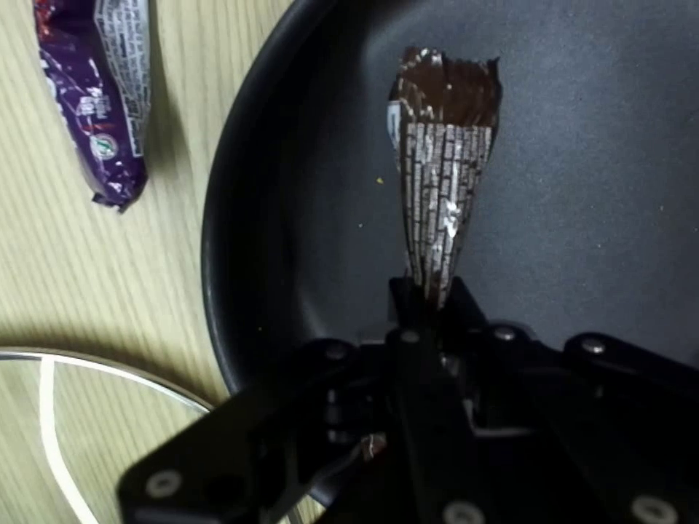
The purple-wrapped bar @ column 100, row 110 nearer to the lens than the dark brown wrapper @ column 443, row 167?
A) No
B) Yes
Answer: A
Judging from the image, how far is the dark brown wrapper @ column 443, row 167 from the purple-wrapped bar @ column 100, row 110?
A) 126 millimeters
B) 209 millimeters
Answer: A
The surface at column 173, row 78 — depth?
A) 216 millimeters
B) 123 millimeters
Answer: A
